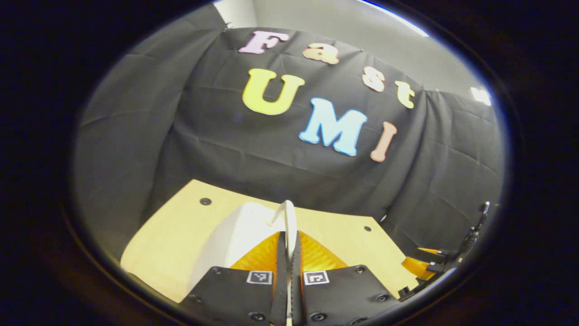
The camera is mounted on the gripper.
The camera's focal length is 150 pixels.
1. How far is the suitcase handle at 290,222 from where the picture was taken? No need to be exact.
Approximately 12cm.
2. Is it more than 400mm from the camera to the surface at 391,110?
Yes.
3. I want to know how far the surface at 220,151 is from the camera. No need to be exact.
Approximately 88cm.
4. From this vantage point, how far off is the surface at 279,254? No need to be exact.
Approximately 8cm.
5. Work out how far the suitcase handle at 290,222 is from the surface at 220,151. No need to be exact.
Approximately 90cm.
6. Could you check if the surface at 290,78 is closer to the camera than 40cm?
No.
